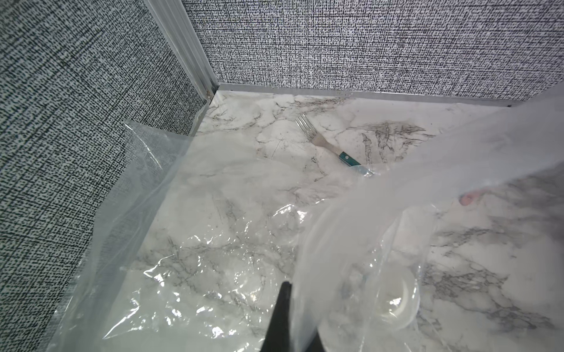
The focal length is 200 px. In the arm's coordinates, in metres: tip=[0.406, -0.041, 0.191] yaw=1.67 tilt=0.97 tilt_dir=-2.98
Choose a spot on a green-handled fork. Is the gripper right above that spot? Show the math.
Green-handled fork: at (314, 136)
Going straight down, the gripper lands at: (299, 292)
Offset right in the picture ≈ 0.035 m
Offset up in the picture ≈ 0.236 m
Picture right, in the arm's axes = (cos(yaw), sin(yaw)) = (cos(1.67), sin(1.67)) = (-0.099, 0.995)
Picture up, in the arm's axes = (-sin(yaw), cos(yaw)) = (-0.995, -0.099)
Move = offset right × picture right + offset up × picture up = 0.035 × (-0.099, 0.995) + 0.236 × (-0.995, -0.099) = (-0.238, 0.011) m
Goal = tip + move = (0.406, -0.041) + (-0.238, 0.011) = (0.168, -0.030) m
Distance to move = √((-0.238)² + 0.011²) = 0.238 m
Lined up (within 0.02 m)? 0.238 ≥ 0.02, so no
